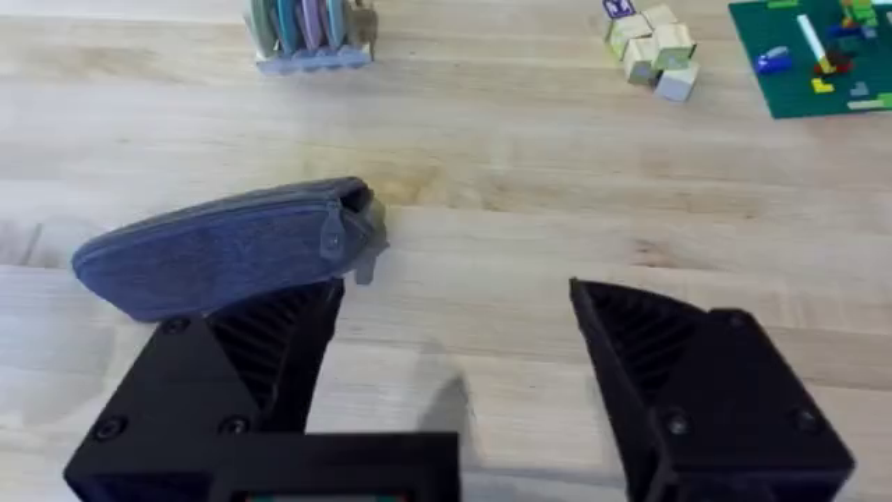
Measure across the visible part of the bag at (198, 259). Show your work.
Real span: about 23.5 cm
Opposite edges: (88, 289), (373, 212)
Span in the image = sqrt((373 - 88)^2 + (289 - 212)^2) = 295 px
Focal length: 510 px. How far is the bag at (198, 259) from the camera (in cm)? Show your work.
Distance from the camera = focal length * real span / span in the image = 510 * 23.5 / 295 = 40.6 cm
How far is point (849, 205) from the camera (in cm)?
46.6
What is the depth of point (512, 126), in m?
0.521
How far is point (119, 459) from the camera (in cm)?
10.1
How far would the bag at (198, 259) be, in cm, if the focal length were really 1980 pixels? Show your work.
Distance from the camera = focal length * real span / span in the image = 1980 * 23.5 / 295 = 157.7 cm
